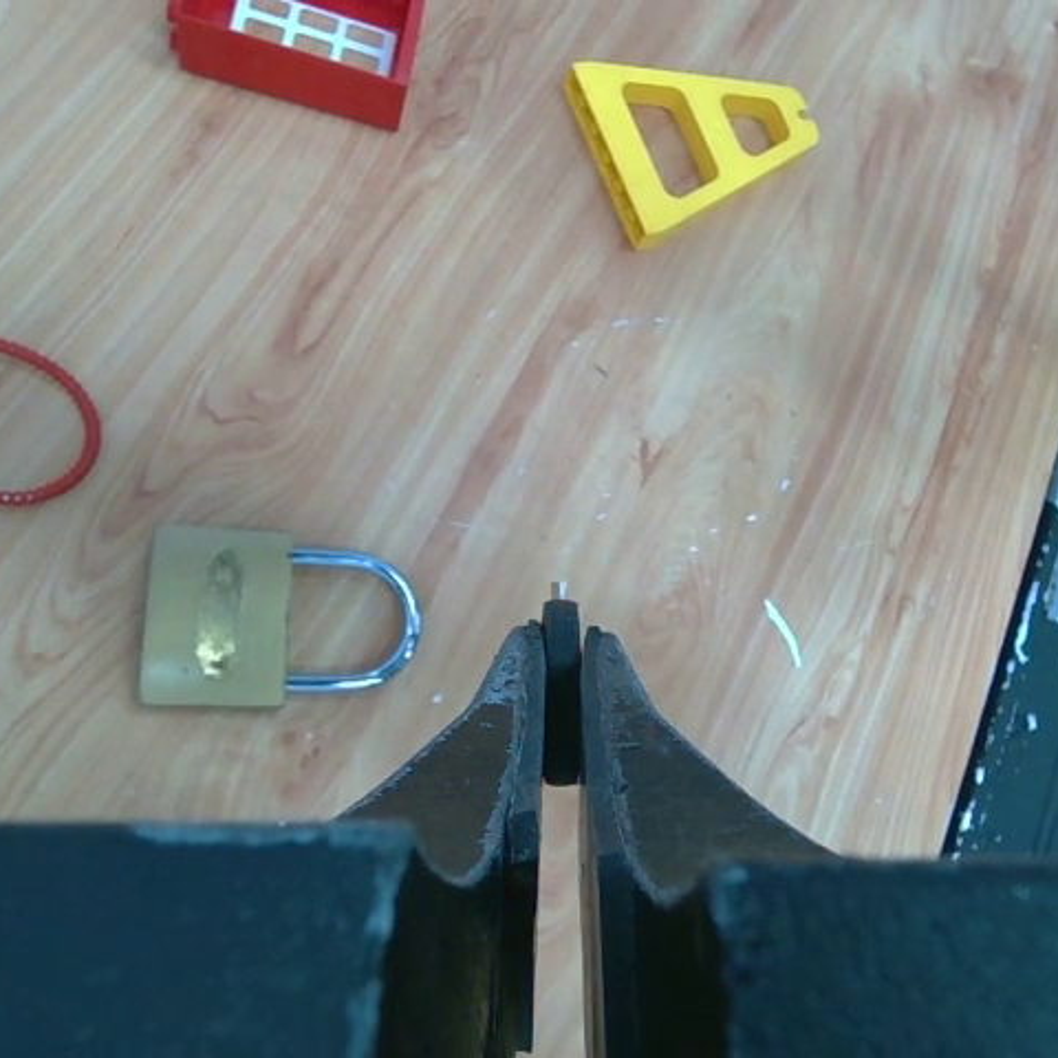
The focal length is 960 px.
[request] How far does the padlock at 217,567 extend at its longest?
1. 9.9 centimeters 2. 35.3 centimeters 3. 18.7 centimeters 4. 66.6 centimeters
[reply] 1
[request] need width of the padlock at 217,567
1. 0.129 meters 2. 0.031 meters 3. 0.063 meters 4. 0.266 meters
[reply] 3
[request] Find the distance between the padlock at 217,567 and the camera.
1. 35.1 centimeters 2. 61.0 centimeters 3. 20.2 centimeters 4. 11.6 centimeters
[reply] 1
